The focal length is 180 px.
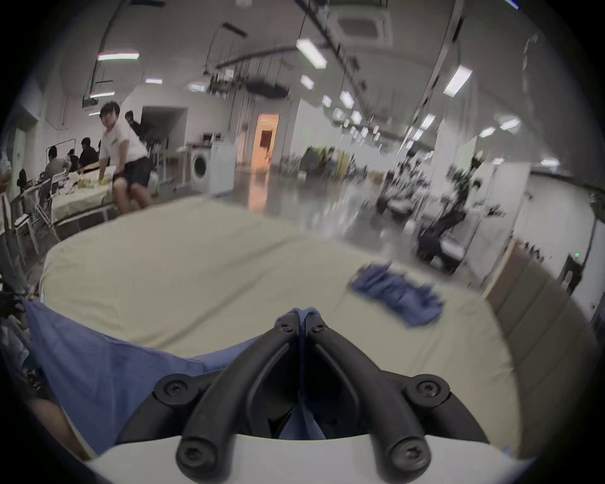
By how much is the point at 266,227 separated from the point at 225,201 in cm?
206.7

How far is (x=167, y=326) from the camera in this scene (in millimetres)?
306

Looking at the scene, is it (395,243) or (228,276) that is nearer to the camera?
(228,276)

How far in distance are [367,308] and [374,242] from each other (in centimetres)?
194.2

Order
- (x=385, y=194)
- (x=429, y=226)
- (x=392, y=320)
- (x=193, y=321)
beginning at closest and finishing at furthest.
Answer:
(x=193, y=321) < (x=392, y=320) < (x=429, y=226) < (x=385, y=194)

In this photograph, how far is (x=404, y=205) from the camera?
11.702 ft

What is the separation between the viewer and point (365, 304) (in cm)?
52.1

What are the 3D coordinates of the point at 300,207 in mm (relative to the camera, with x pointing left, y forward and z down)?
(30, 2984, -594)

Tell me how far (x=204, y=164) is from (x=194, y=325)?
2850 millimetres

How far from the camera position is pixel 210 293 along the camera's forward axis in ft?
1.428

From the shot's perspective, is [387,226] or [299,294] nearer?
[299,294]

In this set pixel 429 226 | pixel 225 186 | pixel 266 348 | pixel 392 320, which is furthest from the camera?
pixel 225 186

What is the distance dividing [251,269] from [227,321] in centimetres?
21.2

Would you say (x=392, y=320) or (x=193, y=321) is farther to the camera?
(x=392, y=320)

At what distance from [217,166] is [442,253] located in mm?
3431

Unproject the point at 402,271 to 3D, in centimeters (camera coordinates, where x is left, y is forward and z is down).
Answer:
(-44.7, 71.9, 13.1)

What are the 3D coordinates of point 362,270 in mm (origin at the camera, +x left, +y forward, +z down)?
(-231, 658, 106)

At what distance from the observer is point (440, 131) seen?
3764mm

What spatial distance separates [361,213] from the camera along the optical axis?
344.3 cm

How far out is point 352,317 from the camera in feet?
1.527

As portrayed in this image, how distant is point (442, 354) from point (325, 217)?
2.493m

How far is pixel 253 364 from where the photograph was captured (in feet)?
0.214

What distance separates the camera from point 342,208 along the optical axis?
11.381 ft
